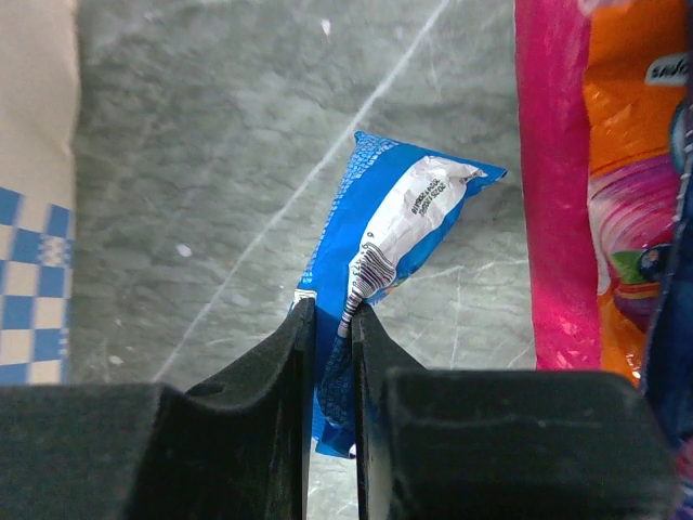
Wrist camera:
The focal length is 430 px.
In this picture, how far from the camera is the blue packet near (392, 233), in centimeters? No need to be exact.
13 cm
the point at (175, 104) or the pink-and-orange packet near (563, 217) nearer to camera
the pink-and-orange packet near (563, 217)
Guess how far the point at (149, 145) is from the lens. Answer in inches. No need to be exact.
8 in
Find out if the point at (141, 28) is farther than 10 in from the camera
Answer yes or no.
no
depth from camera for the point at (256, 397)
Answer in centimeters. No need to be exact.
6 cm
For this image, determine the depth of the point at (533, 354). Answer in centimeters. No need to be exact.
22 cm
